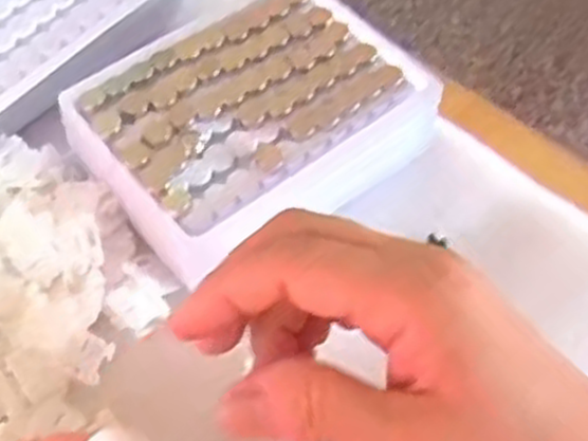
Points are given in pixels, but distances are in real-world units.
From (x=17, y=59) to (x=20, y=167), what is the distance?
4.8cm

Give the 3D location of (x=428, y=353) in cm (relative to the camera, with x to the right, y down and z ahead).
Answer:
(3.5, 3.5, 22.5)

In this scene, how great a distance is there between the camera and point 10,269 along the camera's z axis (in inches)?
12.73

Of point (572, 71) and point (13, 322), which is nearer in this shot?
point (13, 322)

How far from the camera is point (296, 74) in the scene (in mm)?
353

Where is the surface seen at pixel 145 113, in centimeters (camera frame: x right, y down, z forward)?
(-6.0, -4.3, 33.9)

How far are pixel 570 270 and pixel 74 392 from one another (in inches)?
8.22

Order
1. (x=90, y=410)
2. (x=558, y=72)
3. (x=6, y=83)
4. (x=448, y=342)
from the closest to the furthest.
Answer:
(x=448, y=342), (x=90, y=410), (x=6, y=83), (x=558, y=72)

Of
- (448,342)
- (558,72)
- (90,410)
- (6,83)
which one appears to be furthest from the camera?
(558,72)

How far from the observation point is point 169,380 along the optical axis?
32.3cm

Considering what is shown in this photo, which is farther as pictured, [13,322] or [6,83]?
[6,83]

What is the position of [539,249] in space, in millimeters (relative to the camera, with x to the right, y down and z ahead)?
(104, 12, 369)

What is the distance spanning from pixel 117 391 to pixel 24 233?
7.2 centimetres

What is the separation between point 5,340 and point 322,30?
0.185m

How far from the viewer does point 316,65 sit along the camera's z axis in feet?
1.169

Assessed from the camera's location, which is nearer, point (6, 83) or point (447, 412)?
point (447, 412)

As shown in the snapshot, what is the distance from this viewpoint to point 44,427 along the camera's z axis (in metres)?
0.305

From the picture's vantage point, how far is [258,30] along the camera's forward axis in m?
0.367

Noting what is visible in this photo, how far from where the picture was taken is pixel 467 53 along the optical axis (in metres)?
1.448

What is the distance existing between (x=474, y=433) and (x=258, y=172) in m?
0.141

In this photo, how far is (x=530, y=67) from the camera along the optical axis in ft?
4.744

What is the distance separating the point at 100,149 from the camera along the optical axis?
0.332 meters

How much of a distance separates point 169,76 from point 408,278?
0.167 m
